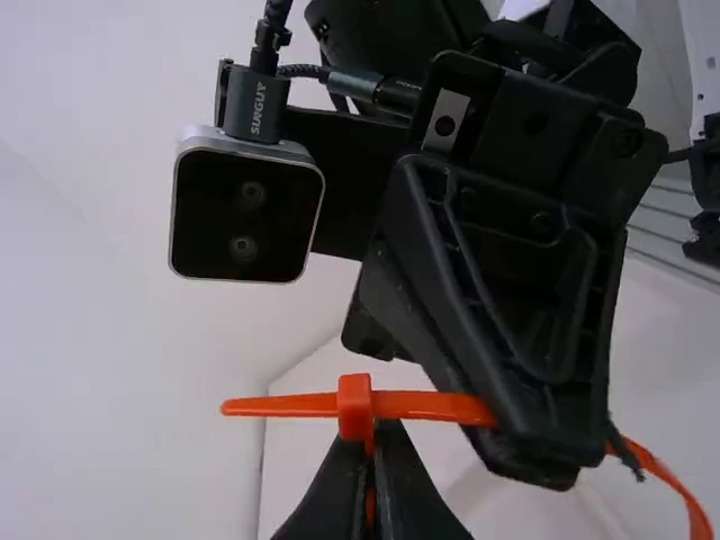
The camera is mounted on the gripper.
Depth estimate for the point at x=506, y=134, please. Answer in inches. 5.0
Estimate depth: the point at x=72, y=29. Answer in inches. 28.2
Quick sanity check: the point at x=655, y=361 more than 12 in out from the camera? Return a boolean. true
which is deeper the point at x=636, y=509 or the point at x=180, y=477 point at x=180, y=477
